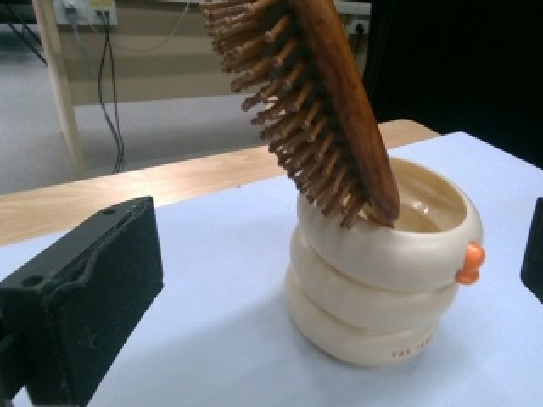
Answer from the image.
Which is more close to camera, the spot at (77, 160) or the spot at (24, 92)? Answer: The spot at (77, 160) is nearer the lens.
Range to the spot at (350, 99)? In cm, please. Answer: That's 11.7cm.
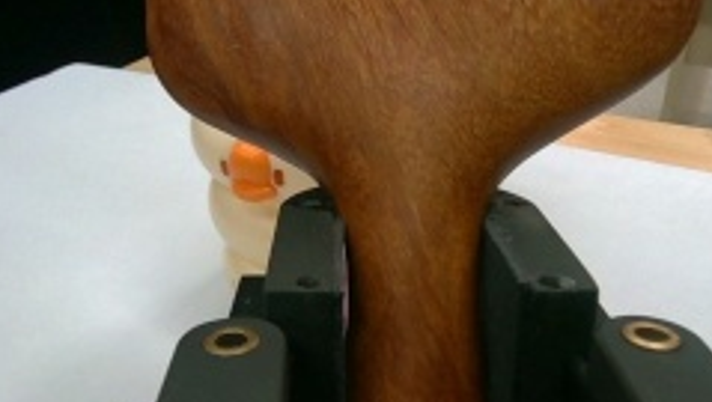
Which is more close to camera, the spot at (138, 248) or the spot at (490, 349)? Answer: The spot at (490, 349) is nearer the lens.
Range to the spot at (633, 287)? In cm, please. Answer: That's 28.6cm.
